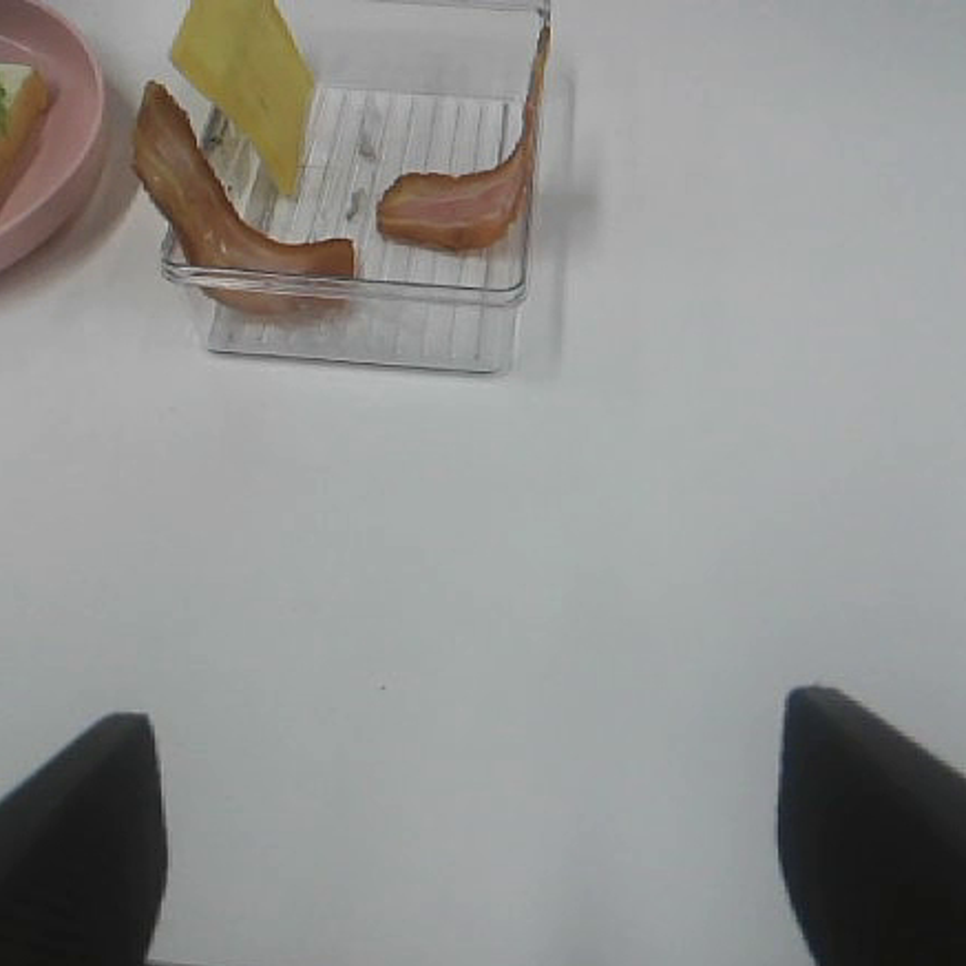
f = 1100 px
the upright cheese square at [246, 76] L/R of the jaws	left
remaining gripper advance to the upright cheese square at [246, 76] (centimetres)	39
